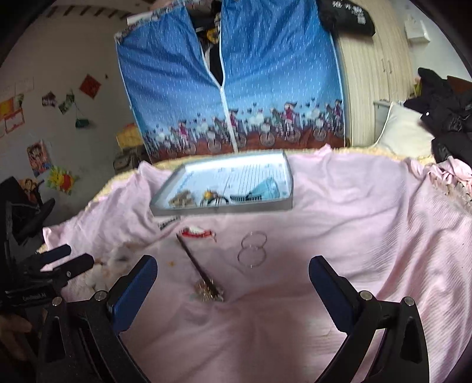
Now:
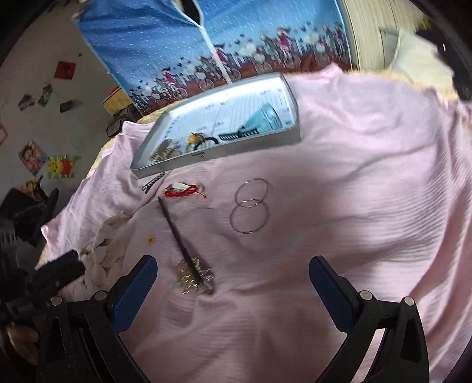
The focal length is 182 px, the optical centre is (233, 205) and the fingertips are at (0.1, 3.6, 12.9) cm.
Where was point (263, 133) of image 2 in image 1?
[265, 200]
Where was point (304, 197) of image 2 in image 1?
[291, 246]
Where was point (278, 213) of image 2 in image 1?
[272, 255]
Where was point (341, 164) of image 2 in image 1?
[319, 225]
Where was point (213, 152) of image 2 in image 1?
[225, 209]
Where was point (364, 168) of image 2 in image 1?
[336, 227]
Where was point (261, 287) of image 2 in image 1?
[261, 300]
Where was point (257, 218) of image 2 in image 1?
[257, 258]
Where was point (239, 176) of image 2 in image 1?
[244, 229]
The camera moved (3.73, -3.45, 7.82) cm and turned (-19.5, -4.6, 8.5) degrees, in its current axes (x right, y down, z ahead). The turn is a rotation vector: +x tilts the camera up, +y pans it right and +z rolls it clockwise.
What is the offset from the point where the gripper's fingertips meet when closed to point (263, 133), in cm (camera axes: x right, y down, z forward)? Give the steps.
Match in image 1: (265, 200)
Lens distortion: too large to triangulate
Depth ≈ 24.3 cm
Right of the camera ≈ 4.3 cm
Down from the camera ≈ -10.2 cm
From the fingertips = (right, down, depth) − fingertips = (4.3, -10.2, 24.3) − (0.1, 3.6, 12.9) = (4.2, -13.8, 11.4) cm
Between the fingers? no
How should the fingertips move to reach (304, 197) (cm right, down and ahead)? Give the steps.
Match in image 1: (291, 246)
Lens distortion: too large to triangulate
Depth ≈ 18.5 cm
Right of the camera ≈ 7.6 cm
Down from the camera ≈ -0.9 cm
From the fingertips = (right, down, depth) − fingertips = (7.6, -0.9, 18.5) − (0.1, 3.6, 12.9) = (7.5, -4.5, 5.6) cm
Between the fingers? no
